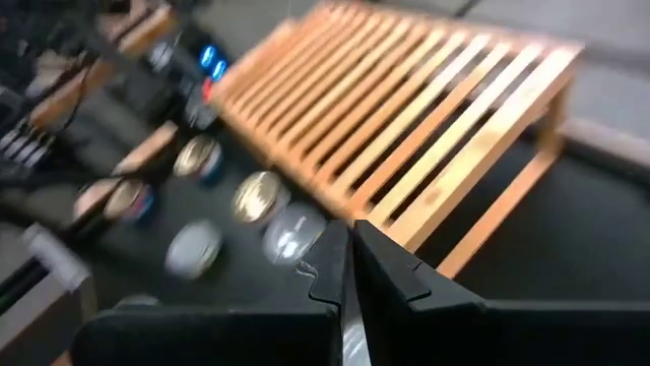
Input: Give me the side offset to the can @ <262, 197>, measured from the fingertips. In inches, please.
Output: left by 4.1 in
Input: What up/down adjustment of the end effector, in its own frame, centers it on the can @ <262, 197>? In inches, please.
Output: down by 5.8 in
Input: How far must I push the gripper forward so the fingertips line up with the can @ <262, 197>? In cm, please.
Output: around 37.8 cm
